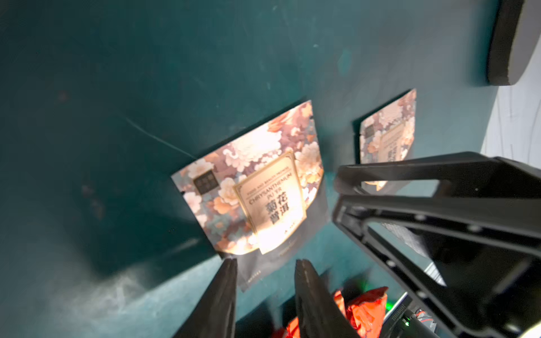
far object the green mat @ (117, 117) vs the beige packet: the beige packet
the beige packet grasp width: 80 mm
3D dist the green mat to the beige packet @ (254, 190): 65 mm
